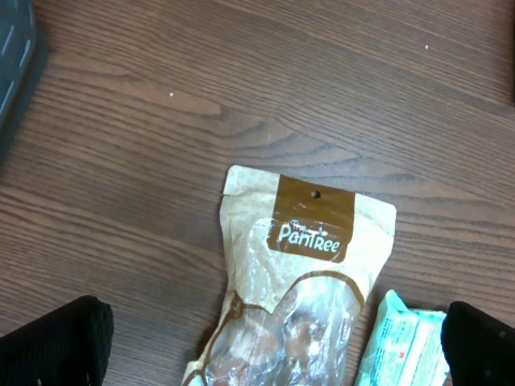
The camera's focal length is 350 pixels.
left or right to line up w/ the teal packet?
For the teal packet, it's right.

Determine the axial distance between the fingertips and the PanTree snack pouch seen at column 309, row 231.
Looks like 171 mm.

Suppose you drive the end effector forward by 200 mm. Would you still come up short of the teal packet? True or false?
false

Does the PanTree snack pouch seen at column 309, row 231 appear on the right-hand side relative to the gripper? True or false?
true

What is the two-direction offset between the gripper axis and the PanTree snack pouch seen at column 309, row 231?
It's 30 mm right and 80 mm down in the gripper's frame.

